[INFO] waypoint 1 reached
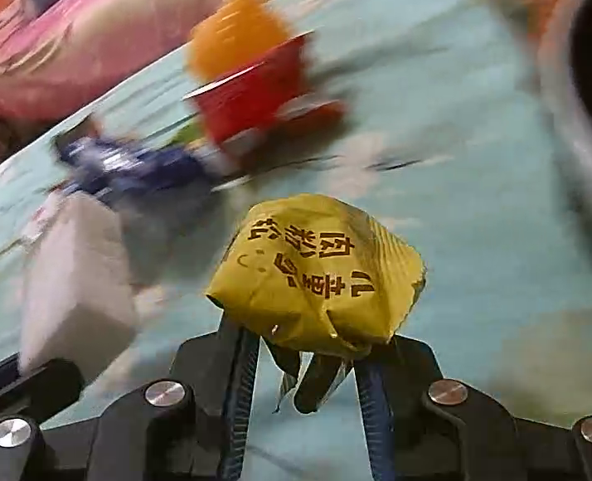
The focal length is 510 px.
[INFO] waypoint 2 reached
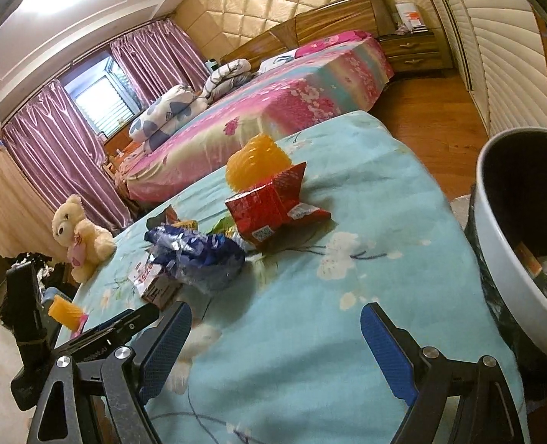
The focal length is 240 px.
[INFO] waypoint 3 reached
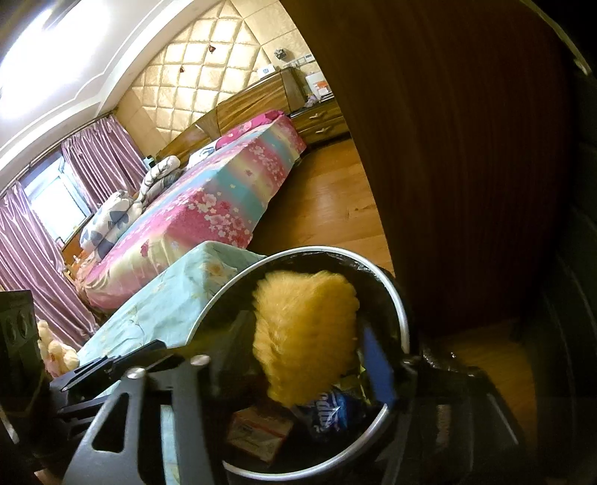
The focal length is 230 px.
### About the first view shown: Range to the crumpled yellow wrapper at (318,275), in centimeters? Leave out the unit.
9.6

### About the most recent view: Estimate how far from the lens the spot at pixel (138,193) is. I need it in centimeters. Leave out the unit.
179.3

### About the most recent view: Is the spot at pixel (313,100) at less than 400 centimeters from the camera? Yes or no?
Yes.

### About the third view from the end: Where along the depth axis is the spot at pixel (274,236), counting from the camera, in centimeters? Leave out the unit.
10.1

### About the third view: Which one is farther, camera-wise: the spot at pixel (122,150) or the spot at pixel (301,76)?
spot at pixel (122,150)

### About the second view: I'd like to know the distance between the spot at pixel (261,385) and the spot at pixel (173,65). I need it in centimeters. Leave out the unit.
331.0

